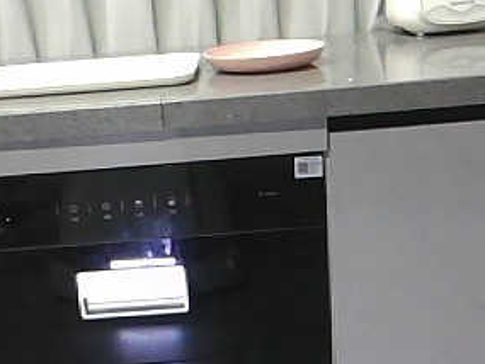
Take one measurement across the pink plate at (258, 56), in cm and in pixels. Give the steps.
Real size ≈ 19.2 cm
Edge pixels: (203, 56), (319, 56)
Size in the image = 319 - 203 = 116 px
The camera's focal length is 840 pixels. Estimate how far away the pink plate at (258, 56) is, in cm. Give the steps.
Depth = focal length × real size / size in the image = 840 × 19.2 / 116 = 139.0 cm
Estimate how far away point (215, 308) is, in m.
1.28
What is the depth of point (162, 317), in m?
1.29
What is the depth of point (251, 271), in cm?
126.0
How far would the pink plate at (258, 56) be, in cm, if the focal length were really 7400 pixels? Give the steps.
Depth = focal length × real size / size in the image = 7400 × 19.2 / 116 = 1224.8 cm
